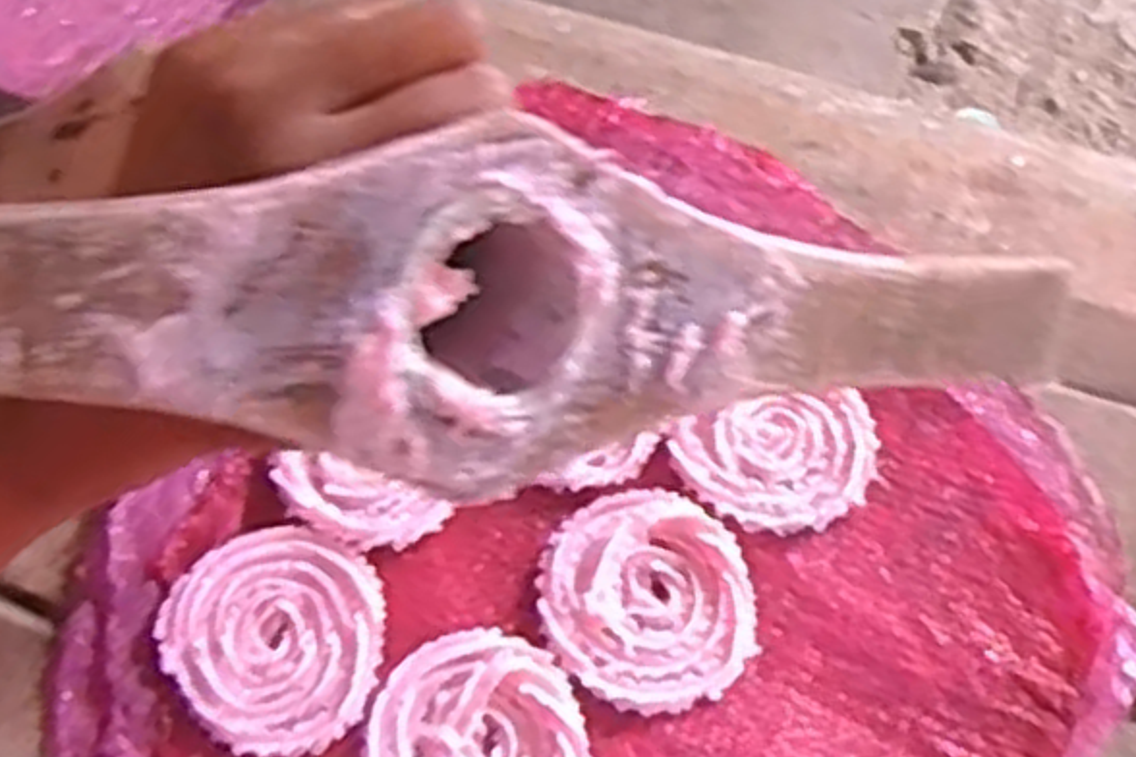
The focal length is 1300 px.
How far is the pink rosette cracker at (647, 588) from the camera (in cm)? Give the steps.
Endpoints: (646, 490), (646, 715)
True size ≈ 8.2 cm
Size in pixels = 715 − 490 = 225 px
Distance from the camera = focal length × true size / size in pixels = 1300 × 8.2 / 225 = 47.4 cm
